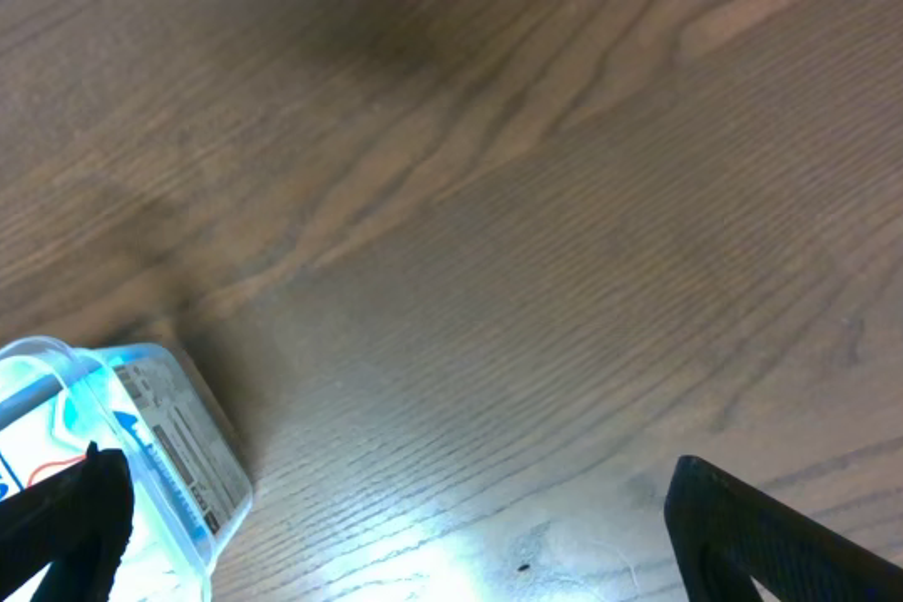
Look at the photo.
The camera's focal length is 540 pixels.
The container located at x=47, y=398 — depth? (Unit: cm) -> 28.3 cm
Find the left/right offset of the container relative to the tips of the gripper. (Unit: cm) -> Left 18.5 cm
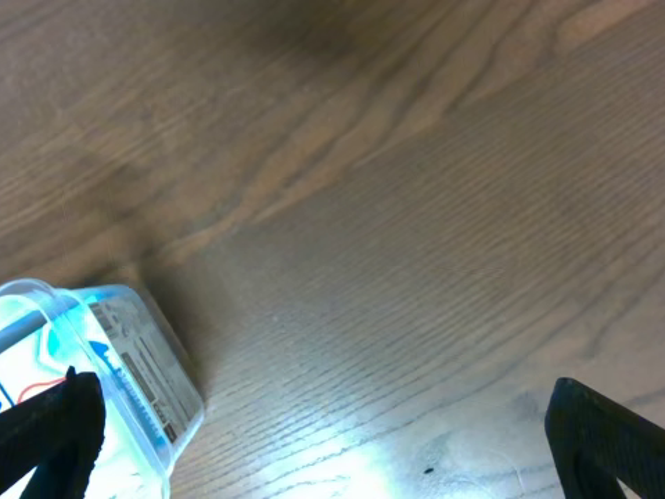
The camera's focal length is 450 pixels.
The container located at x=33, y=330 — depth? (Unit: cm) -> 28.3 cm
Find the left/right offset of the container relative to the tips of the gripper. (Unit: cm) -> Left 18.5 cm
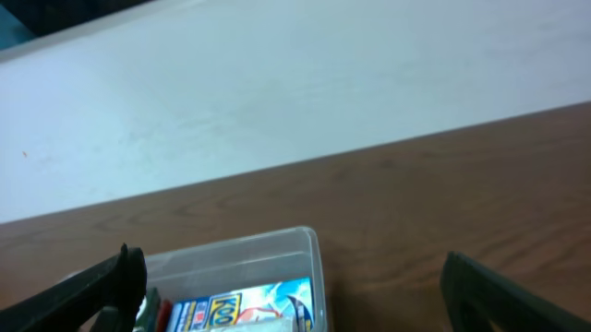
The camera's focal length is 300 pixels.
The container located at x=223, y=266 — depth? (Unit: cm) -> 34.8 cm
Find the left/right offset of the container relative to the tips of the gripper. (Unit: cm) -> Left 8.3 cm
